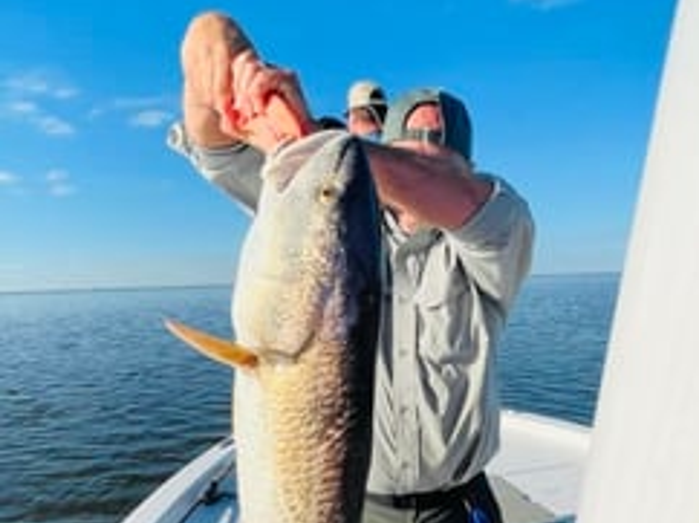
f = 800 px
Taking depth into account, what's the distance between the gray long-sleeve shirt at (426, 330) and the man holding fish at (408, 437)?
0.18m
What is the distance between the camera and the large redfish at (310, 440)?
0.88m
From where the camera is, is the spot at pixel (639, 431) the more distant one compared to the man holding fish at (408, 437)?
nope
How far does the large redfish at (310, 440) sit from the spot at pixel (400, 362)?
0.51m
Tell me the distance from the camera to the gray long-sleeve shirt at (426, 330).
1.36m
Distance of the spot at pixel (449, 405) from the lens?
1.37m
